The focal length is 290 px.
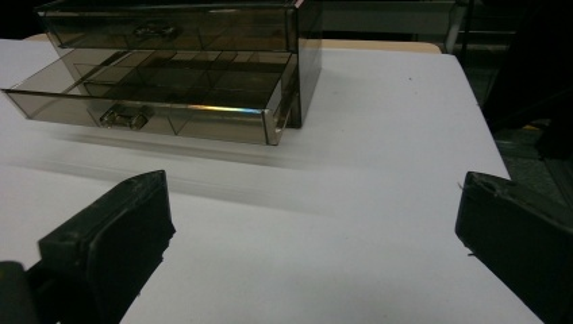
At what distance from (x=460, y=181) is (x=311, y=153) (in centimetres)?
11.2

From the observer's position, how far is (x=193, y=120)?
20.3cm

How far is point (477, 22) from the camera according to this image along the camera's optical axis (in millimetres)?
1640

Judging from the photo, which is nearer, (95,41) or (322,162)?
(322,162)

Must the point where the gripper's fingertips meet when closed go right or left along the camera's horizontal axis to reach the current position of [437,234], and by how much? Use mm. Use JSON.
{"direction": "right", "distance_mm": 84}

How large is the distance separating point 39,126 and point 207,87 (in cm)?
19.9

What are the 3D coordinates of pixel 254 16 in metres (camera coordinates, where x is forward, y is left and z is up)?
(0.211, 0.023, 0.105)

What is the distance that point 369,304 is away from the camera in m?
0.152

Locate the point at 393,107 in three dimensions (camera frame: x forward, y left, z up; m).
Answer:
(0.288, -0.106, 0.053)

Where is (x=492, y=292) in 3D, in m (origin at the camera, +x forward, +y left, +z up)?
(0.152, -0.108, -0.068)

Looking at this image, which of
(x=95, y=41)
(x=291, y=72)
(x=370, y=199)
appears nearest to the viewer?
(x=370, y=199)

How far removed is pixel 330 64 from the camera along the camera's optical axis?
1.228 feet

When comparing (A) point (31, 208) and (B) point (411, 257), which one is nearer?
(B) point (411, 257)

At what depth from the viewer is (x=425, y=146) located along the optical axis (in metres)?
0.242

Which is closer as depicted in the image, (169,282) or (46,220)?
(169,282)

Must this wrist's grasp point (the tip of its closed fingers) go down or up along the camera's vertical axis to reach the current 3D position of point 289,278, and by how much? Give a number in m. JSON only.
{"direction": "down", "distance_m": 0.060}

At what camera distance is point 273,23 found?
0.212m

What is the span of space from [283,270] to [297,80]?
0.475ft

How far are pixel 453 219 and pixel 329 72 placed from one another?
0.759 feet

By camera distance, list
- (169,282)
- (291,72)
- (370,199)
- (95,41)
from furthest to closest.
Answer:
(95,41) → (291,72) → (370,199) → (169,282)

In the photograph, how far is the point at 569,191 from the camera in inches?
39.36

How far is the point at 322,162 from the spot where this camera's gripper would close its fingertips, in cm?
12.5

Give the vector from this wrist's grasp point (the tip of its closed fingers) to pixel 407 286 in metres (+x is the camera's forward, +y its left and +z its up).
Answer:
(0.045, -0.057, -0.061)

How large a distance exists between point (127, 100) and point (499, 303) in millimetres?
256

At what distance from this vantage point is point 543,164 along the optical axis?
3.640 feet

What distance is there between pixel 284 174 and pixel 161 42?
0.149 metres

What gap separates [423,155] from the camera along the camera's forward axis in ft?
0.766
